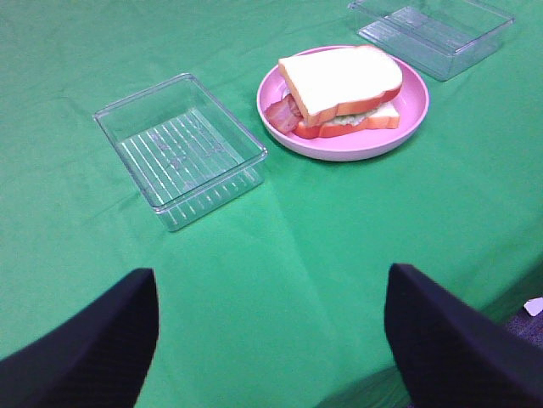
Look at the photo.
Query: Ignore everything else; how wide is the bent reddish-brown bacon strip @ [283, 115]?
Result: 1.5 inches
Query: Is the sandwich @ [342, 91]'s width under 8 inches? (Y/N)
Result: Y
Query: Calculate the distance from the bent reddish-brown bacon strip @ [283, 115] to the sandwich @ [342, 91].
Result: 2.9 inches
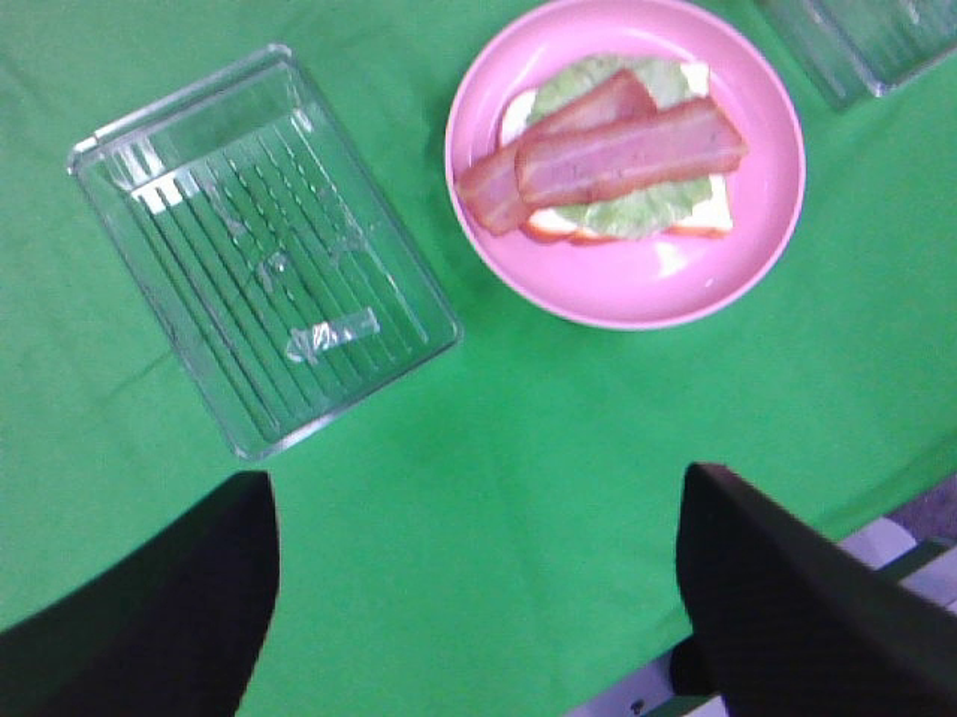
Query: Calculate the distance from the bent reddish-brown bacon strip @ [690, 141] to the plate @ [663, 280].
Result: 3.2 inches
